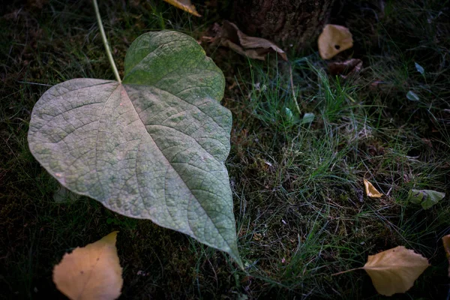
The distance between the camera and the large green leaf at (145, 139) comes out to 17.4 in.
Looking through the camera, the yellowed leaf fragment at (245, 42) is about 21.8 in away.
The estimated distance from the yellowed leaf fragment at (245, 42) to the small yellow leaf at (395, 270) is 11.0 in.
Between the thin twig at (292, 88) and the large green leaf at (145, 139), the distance is 7.3 in.
Out of the small yellow leaf at (395, 270) and the thin twig at (292, 88), closest to the camera is the small yellow leaf.
By my estimate, the surface at (400, 70) is 22.3 in from the camera.
